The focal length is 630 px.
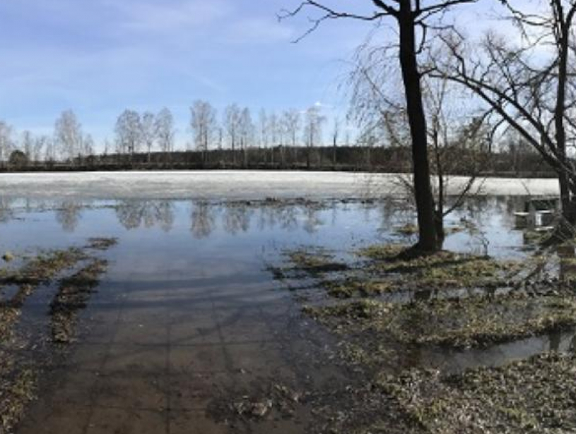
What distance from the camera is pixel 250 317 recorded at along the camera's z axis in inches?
334

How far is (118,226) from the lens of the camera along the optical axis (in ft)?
65.1

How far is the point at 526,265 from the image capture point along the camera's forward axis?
486 inches

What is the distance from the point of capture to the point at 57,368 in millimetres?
6441

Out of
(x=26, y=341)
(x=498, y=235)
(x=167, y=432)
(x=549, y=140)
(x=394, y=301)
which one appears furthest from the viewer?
(x=498, y=235)

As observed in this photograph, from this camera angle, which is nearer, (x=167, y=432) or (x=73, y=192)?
(x=167, y=432)

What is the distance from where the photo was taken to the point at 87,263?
41.3ft

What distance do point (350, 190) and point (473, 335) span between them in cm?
3354

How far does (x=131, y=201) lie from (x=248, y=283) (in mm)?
21207

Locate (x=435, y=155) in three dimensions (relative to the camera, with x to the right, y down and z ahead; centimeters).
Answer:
(379, -158, 1626)

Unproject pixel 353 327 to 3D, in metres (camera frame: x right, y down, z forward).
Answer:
(0.81, 1.38, 7.95)

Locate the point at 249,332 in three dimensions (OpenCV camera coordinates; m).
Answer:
(-0.48, 1.42, 7.81)

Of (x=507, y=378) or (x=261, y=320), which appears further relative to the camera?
(x=261, y=320)

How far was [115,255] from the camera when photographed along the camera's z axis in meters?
13.7

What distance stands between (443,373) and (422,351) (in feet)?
2.44

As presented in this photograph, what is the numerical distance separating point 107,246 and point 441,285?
840cm

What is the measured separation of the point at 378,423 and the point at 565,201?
1118cm

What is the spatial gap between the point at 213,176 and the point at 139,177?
638 centimetres

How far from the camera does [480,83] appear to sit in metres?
10.4

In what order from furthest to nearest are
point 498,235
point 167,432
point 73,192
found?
point 73,192
point 498,235
point 167,432

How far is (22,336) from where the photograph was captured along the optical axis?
7499 millimetres

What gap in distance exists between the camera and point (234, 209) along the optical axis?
87.7ft
